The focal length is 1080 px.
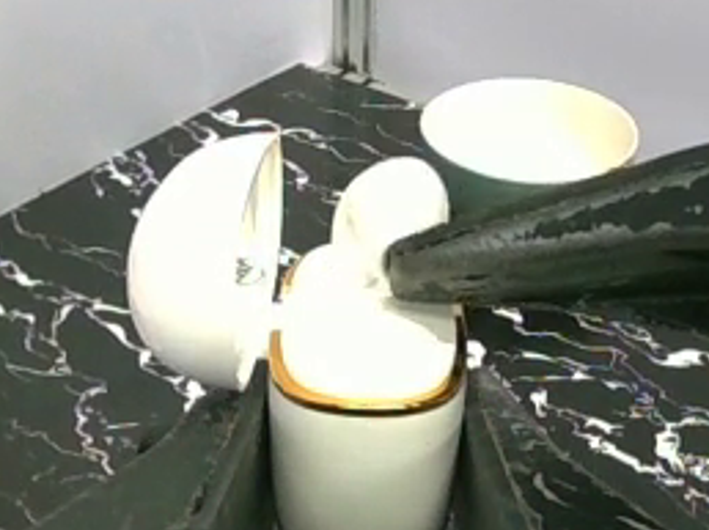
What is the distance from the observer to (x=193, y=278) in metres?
0.12

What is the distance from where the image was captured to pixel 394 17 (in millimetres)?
1014

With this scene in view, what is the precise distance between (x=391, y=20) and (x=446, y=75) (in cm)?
7.5

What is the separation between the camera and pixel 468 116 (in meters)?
0.81

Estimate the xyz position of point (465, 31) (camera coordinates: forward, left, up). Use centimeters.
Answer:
(97.1, -10.1, 21.2)

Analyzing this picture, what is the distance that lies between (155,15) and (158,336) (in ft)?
2.56

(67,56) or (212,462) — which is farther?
(67,56)

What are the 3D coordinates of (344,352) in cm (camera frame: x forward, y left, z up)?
(12.0, 0.1, -1.0)

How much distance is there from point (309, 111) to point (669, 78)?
0.30 m

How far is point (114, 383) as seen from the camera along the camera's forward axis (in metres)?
0.65

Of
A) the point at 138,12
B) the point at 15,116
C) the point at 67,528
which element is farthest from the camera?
the point at 138,12

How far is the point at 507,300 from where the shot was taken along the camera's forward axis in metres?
0.12

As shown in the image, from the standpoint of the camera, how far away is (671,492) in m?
0.58

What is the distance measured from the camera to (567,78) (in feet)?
3.03

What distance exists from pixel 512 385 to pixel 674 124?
342 mm

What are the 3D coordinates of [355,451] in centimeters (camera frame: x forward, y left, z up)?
(11.3, 0.0, -2.0)

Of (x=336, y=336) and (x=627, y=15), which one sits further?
(x=627, y=15)

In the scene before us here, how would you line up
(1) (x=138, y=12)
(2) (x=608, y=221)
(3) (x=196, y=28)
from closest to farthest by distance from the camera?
1. (2) (x=608, y=221)
2. (1) (x=138, y=12)
3. (3) (x=196, y=28)

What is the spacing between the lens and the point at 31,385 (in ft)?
2.13

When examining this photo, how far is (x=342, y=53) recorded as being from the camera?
3.467 feet

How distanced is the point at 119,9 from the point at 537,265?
0.76 metres

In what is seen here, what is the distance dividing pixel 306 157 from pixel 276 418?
2.505 ft

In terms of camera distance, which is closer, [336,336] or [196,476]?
[196,476]
